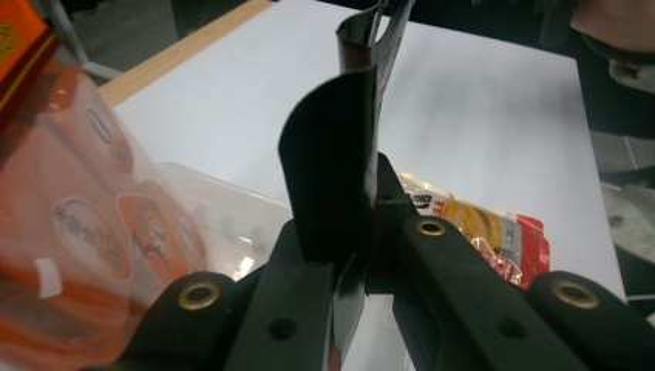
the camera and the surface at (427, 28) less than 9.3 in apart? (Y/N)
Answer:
N.
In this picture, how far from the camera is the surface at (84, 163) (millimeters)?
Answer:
132 mm.
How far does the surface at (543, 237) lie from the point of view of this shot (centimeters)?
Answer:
27.2 cm.
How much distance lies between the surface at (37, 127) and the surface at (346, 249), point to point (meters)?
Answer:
0.117 m.
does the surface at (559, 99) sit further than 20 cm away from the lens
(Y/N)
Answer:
Y.
